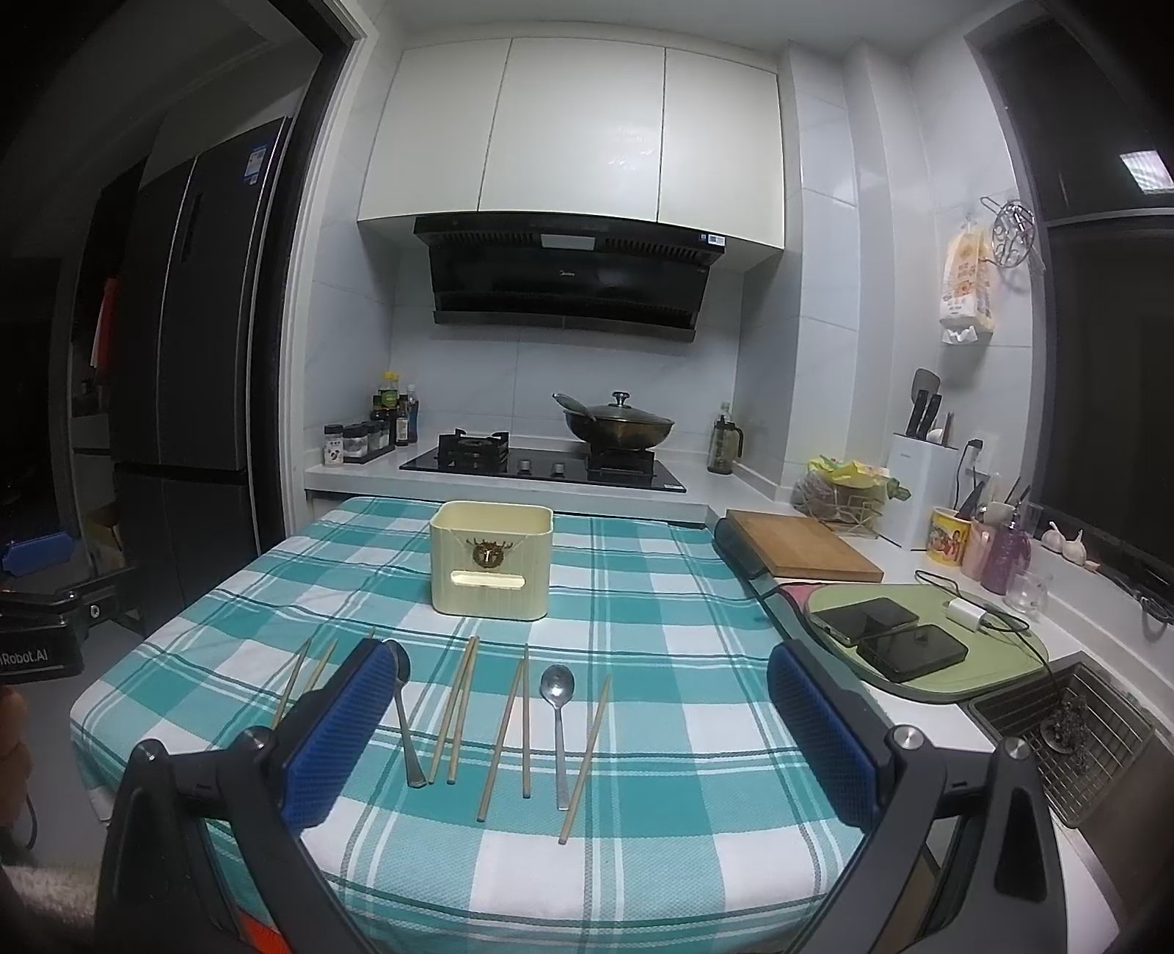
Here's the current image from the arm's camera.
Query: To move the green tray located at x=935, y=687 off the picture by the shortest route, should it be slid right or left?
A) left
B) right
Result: B
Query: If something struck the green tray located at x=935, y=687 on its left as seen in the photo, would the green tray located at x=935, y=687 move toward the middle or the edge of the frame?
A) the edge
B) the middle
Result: A
